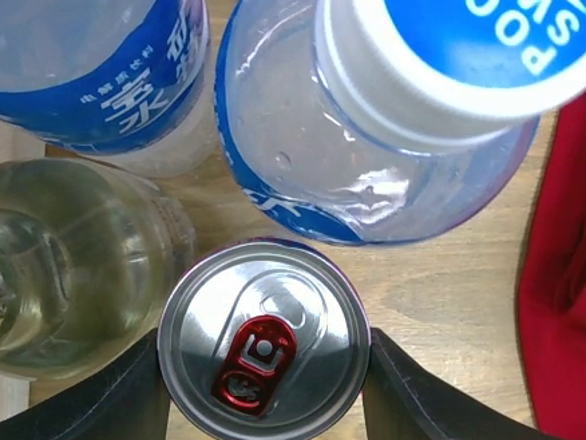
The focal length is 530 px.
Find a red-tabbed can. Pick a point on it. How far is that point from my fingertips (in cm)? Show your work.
Where the fingertips would meet: pixel (267, 342), depth ~ 14.9 cm
Red-tabbed can: pixel (297, 316), depth ~ 12.6 cm
Forward = object depth - fingertip depth = 12.6 - 14.9 = -2.3 cm
Right of the fingertips ~ 0.8 cm
Down from the fingertips ~ -0.9 cm
Total distance = sqrt(forward**2 + right**2 + down**2) = sqrt((-2.3)**2 + 0.8**2 + (-0.9)**2) = 2.6 cm
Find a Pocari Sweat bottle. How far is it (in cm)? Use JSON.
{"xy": [486, 30], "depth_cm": 4.9}
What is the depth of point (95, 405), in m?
0.09
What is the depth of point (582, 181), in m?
0.25
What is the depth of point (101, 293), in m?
0.13
